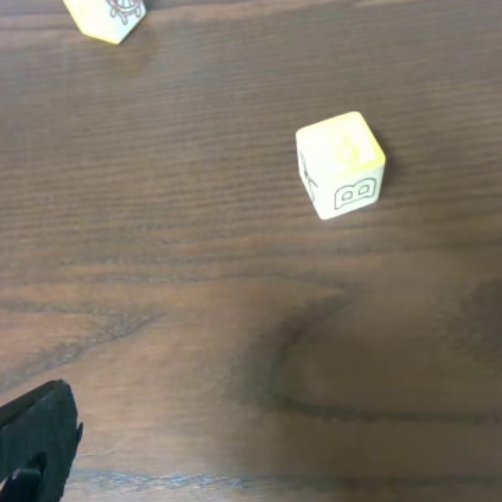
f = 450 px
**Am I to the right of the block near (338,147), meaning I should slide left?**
nope

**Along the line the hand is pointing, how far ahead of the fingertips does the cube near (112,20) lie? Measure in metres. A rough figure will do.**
0.22 metres in the pointing direction.

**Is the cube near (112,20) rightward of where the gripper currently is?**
nope

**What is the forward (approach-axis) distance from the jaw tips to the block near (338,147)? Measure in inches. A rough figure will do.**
The block near (338,147): 5 inches.

